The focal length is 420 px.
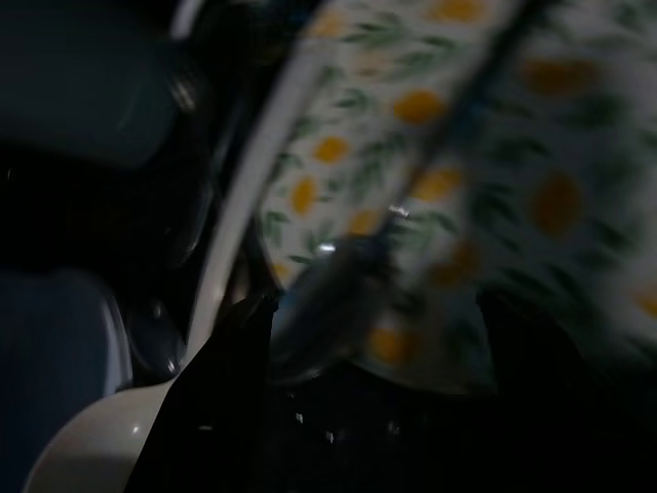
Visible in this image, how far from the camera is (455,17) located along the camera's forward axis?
0.170 meters

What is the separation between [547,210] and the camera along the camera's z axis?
0.451 ft

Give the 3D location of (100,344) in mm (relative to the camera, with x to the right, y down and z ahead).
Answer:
(-149, 63, 264)

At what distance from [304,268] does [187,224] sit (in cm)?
11.3

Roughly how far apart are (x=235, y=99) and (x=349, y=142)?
0.098 m

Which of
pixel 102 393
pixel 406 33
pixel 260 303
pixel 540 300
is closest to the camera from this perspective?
pixel 260 303

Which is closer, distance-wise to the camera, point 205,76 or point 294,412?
point 294,412

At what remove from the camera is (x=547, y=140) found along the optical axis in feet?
0.464

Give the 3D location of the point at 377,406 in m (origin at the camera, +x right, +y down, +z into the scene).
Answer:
(0.018, 0.065, 0.167)

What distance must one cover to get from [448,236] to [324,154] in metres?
0.076

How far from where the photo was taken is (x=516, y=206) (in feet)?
0.471

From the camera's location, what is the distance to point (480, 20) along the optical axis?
16.3 centimetres

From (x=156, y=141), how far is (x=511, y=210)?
0.822 ft

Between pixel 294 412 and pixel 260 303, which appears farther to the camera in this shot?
pixel 294 412

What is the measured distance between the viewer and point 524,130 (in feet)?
0.482

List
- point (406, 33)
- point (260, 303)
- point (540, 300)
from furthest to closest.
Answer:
1. point (406, 33)
2. point (540, 300)
3. point (260, 303)

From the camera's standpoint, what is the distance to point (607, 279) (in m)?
0.124

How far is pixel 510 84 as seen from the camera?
152 mm

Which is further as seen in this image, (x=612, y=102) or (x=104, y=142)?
(x=104, y=142)

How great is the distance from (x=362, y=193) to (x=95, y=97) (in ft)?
0.638

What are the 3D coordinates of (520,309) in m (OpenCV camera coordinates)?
(0.043, 0.014, 0.094)

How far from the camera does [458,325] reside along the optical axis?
149mm

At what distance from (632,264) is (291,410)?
14.6 centimetres
